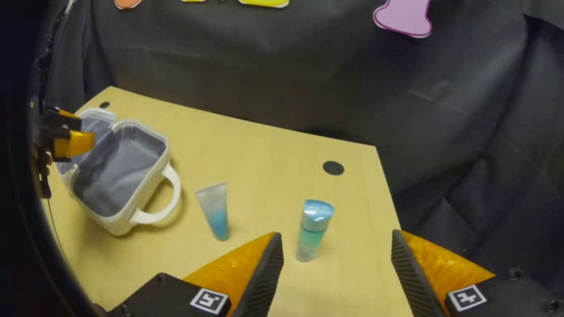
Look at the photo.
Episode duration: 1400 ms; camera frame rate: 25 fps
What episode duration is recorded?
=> The recorded episode duration is 1400 ms.
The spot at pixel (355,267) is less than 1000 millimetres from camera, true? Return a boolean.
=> True
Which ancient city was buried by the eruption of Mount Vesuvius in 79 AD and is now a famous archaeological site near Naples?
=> Pompeii
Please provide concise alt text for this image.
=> A gripper faces two blue-tinted tubes and an open handled container on a pale wooden table.
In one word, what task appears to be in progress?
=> Packing
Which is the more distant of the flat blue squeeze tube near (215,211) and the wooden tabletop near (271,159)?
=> It's the wooden tabletop.
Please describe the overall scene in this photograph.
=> A pale wooden tabletop stands before dark draped fabric, with two blue-tinted tubes upright near its centre and an open grey and white container with a handle on the left. Two dark gripper fingers with orange parts and black-and-white markers extend into the lower part of the view. Part of another device with an orange element is visible at the left edge, and colourful shapes appear along the top.
